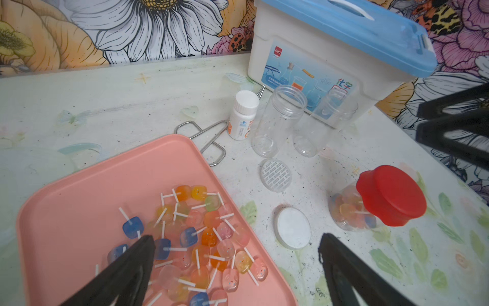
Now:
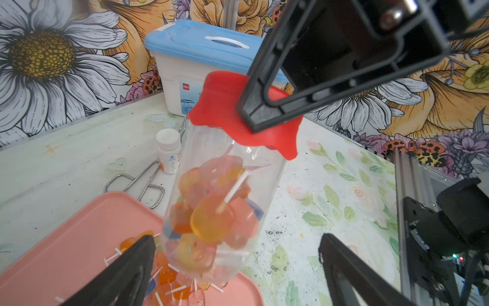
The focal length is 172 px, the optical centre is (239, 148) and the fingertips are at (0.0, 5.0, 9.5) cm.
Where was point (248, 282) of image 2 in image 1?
[286, 291]
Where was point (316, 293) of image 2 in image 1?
out of view
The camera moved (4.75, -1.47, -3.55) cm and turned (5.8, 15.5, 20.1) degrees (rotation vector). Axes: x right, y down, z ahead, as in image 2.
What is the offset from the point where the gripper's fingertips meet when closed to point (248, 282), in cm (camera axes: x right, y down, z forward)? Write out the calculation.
Match in image 1: (286, 291)
Lens distortion: small
Without the rotation = (286, 291) rotated by (-5.8, -15.5, -20.1) degrees = (290, 292)
Disparity in x = 290 - 248 = 42 px
Pixels from centre = 290 - 239 = 51 px
Depth = (focal length * move right - pixels from centre * move ahead) / disparity = (172 * 4.75 - 51 * (-3.55)) / 42 = (817 - (-181.05)) / 42 = 998.05 / 42 = 23.8 cm
Right of the camera ≈ 1.2 cm
Down from the camera ≈ 17.5 cm
Offset = (right, down, depth) - fingertips = (1.2, 17.5, 23.8) - (0.0, 5.0, 9.5) = (1.2, 12.5, 14.3) cm
Would closing now pinch that exact spot? no
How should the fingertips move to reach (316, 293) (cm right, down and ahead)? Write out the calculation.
Match in image 1: out of view, so can't triangulate
Depth ≈ 26.0 cm
Right of the camera ≈ 11.8 cm
Down from the camera ≈ 20.7 cm
Offset = (right, down, depth) - fingertips = (11.8, 20.7, 26.0) - (0.0, 5.0, 9.5) = (11.8, 15.7, 16.5) cm
Would closing now pinch that exact spot? no
